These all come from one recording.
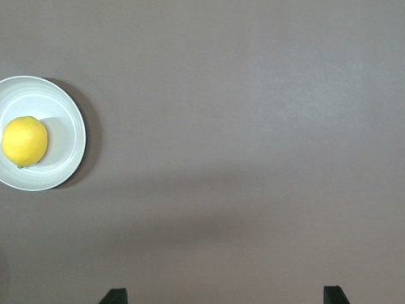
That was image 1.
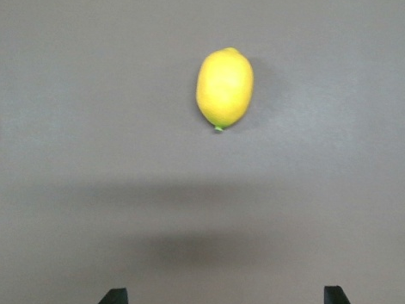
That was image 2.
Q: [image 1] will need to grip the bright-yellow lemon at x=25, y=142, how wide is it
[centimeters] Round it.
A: 8 cm
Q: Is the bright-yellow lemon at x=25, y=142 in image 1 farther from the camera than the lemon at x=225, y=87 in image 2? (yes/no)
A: yes
